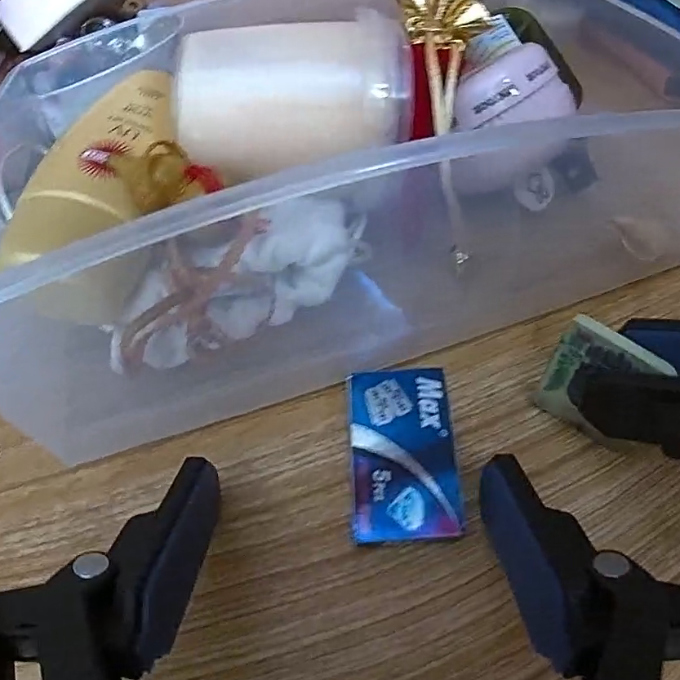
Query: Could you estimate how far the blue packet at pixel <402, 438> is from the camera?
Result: 12.5 centimeters or so.
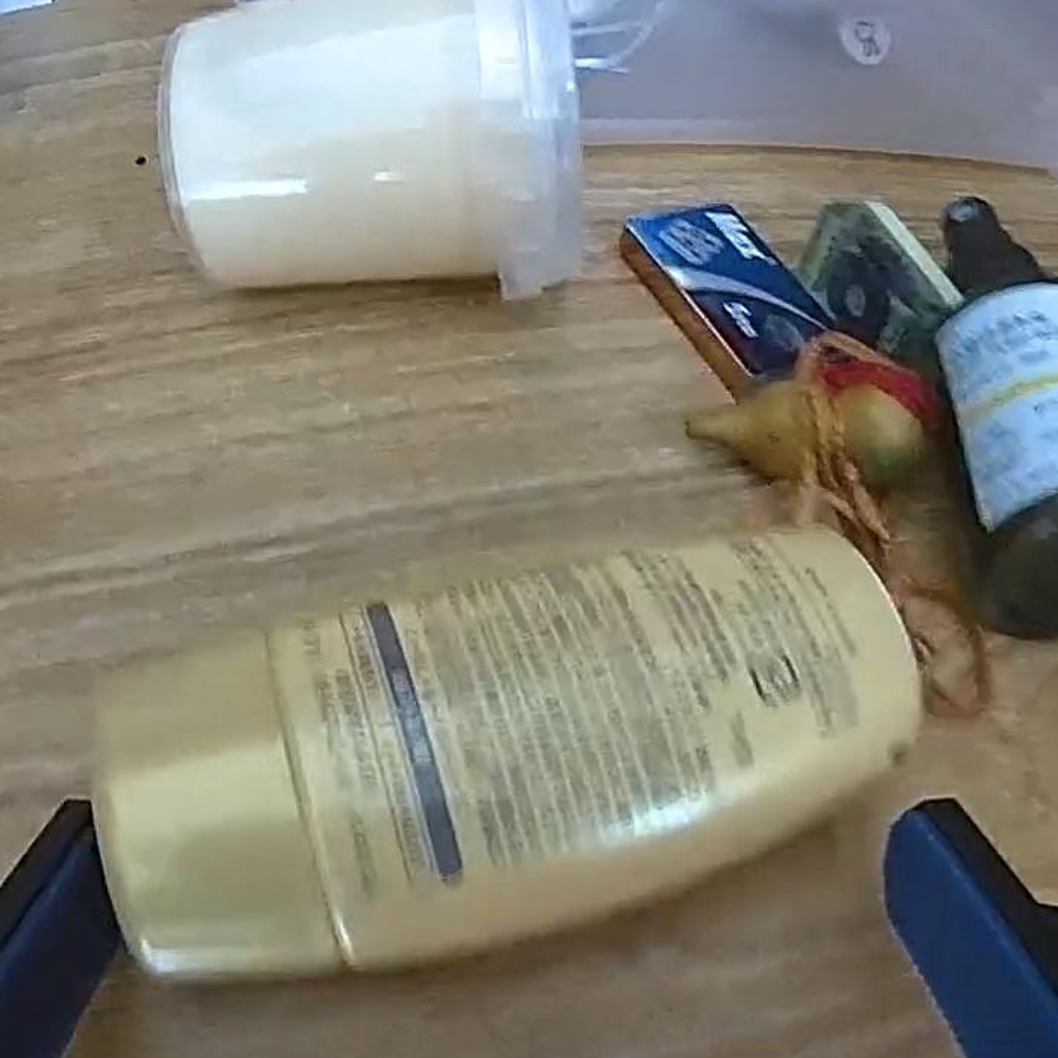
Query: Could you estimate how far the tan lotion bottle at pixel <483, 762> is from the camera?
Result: 10.0 centimeters or so.
